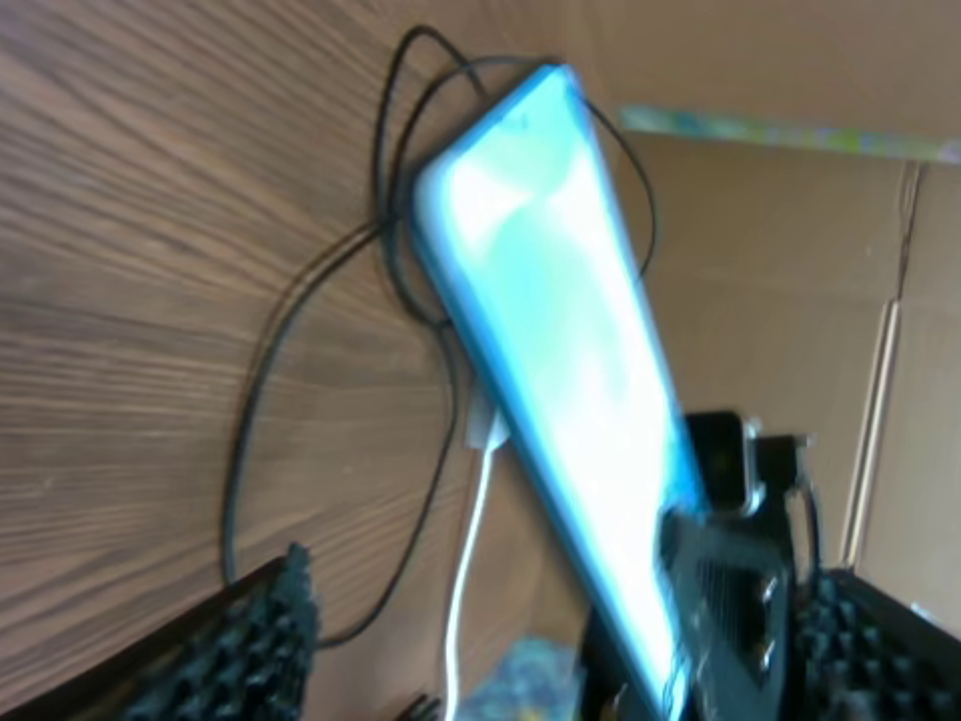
[request] How far must the fingertips go to be at the phone at (x=599, y=437)? Roughly is fine.
[reply] 5 cm.
